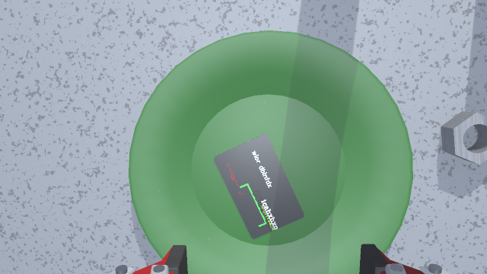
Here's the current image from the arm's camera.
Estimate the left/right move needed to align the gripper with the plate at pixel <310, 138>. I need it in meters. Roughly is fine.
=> right 0.04m
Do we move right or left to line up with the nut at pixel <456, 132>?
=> right
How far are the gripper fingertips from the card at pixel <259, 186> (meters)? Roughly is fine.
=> 0.16m
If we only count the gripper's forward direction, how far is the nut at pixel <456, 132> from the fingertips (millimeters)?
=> 140mm
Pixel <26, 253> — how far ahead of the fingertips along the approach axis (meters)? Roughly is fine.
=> 0.16m
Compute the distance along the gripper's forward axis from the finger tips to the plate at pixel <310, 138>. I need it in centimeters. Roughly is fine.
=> 16cm
